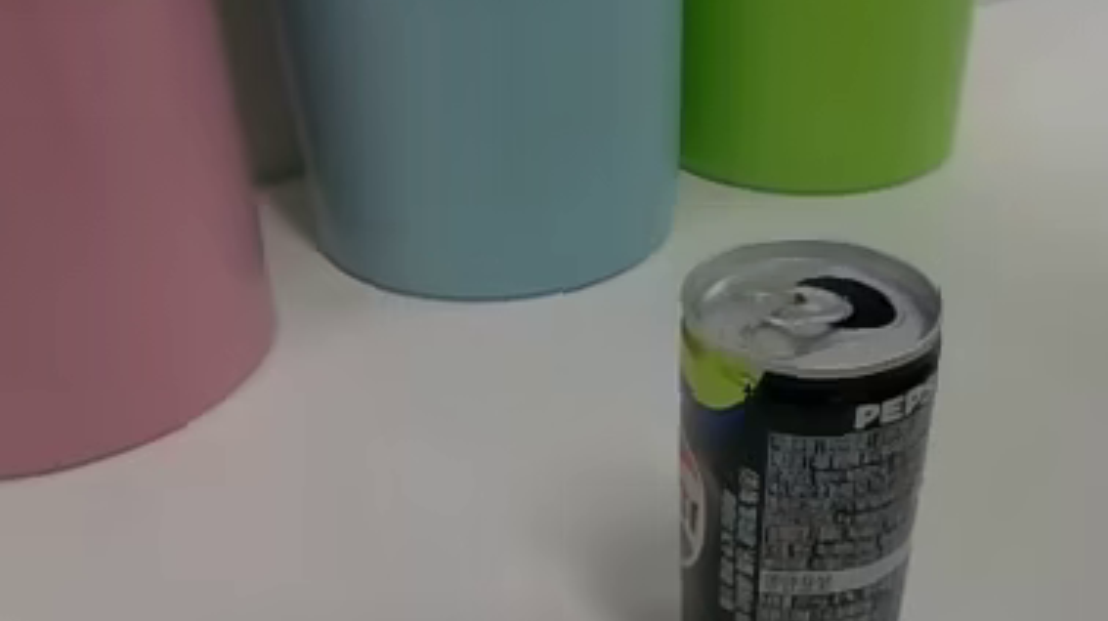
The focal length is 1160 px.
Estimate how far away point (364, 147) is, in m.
0.410
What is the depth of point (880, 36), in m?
0.476
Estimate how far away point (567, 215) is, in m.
0.425
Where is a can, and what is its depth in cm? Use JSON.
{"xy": [804, 434], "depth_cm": 21.8}
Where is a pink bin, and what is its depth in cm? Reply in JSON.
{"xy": [130, 238], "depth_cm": 32.8}
